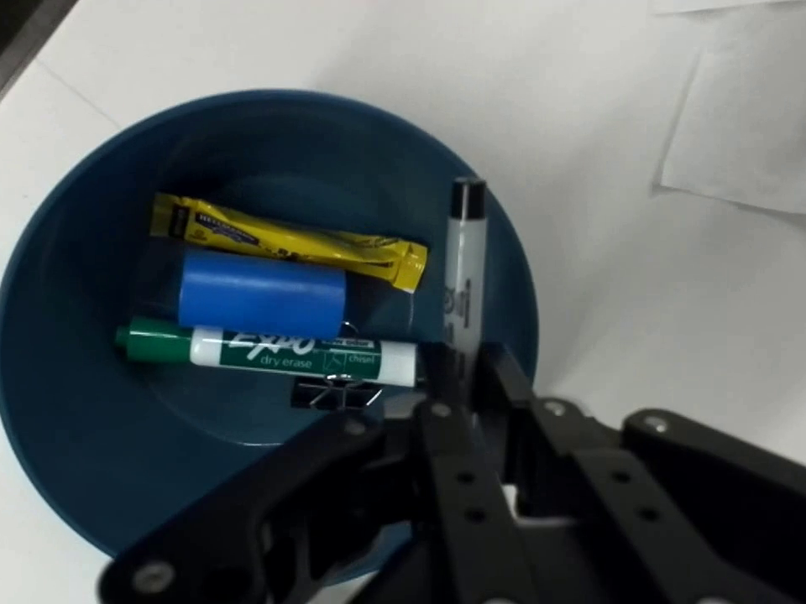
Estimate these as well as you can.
check: width of the blue cylinder < 5 cm? (yes/no) -> yes
Need the blue cylinder's length. Report lengths in cm. A rough figure will do. -> 6 cm
Say the depth of the green marker. Report lengths in cm. A rough figure will do. -> 24 cm
